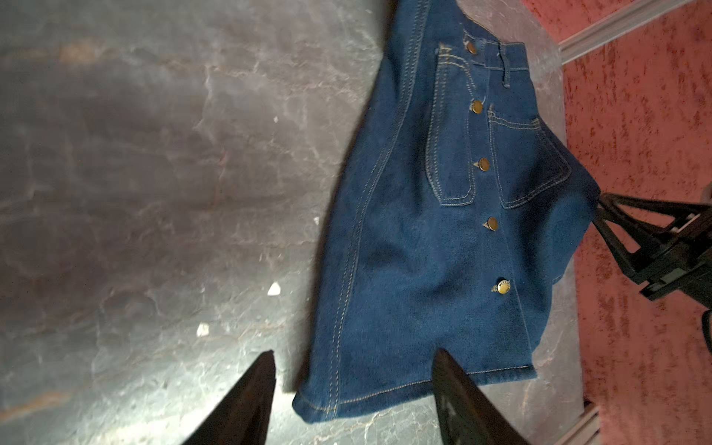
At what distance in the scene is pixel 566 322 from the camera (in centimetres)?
46.3

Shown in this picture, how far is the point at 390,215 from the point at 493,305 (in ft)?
0.520

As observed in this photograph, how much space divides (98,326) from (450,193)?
0.271 m

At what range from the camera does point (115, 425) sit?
0.436 ft

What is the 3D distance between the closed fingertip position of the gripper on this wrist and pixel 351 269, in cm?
11.0

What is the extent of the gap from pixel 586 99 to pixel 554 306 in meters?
0.451

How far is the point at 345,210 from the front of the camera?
207 mm

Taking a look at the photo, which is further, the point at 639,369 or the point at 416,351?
the point at 639,369

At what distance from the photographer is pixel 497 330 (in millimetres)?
271

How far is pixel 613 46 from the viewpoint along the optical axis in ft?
1.755

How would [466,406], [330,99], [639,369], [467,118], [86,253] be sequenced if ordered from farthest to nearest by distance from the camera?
[639,369] → [467,118] → [330,99] → [86,253] → [466,406]

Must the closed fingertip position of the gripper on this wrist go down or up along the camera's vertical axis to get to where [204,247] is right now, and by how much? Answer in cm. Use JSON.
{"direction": "up", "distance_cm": 3.5}

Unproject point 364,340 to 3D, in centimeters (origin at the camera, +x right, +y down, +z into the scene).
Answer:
(0.9, 9.1, 20.4)

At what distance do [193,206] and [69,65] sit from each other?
0.294ft

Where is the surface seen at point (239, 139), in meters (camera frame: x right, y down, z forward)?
(-0.081, -0.054, 0.178)

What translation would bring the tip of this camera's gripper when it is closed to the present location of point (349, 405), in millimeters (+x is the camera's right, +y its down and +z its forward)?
(-2, 80, 95)

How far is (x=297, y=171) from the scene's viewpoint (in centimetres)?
20.0

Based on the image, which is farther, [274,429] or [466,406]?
[274,429]

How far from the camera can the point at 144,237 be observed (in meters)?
0.145

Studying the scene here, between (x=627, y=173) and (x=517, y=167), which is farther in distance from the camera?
(x=627, y=173)

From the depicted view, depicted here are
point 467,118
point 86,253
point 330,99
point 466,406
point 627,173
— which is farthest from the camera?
point 627,173

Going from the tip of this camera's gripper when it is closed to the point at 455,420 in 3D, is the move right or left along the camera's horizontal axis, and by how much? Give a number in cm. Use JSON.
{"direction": "right", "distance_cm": 3.1}

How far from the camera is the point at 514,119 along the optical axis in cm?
35.4

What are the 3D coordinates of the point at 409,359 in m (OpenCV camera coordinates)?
(0.050, 0.116, 0.224)

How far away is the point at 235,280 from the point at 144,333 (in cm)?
5.3

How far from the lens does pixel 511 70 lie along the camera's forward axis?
367 millimetres

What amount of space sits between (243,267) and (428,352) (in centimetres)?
17.9
